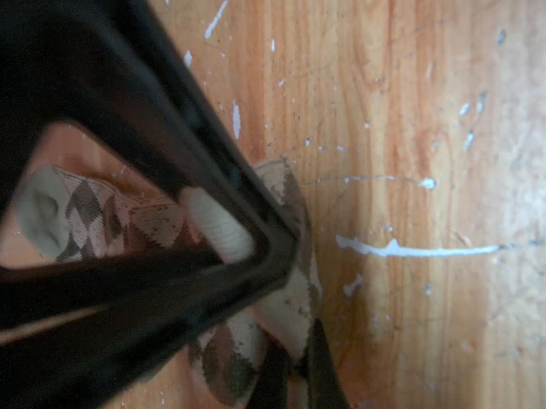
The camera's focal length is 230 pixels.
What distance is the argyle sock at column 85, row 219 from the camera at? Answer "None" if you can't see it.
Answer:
190 millimeters.
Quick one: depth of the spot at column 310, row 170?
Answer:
94 millimeters.
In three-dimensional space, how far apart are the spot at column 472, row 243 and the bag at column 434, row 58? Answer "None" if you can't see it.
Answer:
None
